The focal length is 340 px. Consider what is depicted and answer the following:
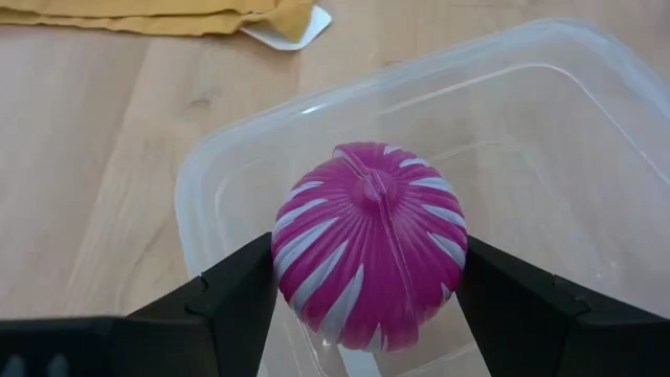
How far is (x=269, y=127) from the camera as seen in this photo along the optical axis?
183mm

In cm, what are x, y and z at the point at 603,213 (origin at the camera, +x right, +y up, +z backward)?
(12.7, -1.0, -16.0)

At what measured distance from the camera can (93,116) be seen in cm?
18.8

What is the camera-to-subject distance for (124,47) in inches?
8.17

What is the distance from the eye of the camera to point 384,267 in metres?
0.078

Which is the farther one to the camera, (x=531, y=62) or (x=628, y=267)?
(x=531, y=62)

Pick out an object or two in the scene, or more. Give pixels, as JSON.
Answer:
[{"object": "clear tupperware", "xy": [209, 179]}]

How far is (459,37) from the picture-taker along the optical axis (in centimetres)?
20.5

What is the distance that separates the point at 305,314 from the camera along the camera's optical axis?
0.083 meters

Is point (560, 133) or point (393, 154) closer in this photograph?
point (393, 154)

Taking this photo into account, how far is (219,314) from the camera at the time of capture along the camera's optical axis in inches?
2.43

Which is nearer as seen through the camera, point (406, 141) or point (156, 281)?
point (156, 281)

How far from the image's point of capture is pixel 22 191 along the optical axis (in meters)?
0.171

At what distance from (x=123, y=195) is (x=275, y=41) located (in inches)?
4.77

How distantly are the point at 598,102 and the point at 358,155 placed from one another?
0.550 ft

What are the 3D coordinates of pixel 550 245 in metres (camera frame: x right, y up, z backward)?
(0.098, -0.025, -0.155)

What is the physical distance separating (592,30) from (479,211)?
0.144m

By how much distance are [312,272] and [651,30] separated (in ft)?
0.844
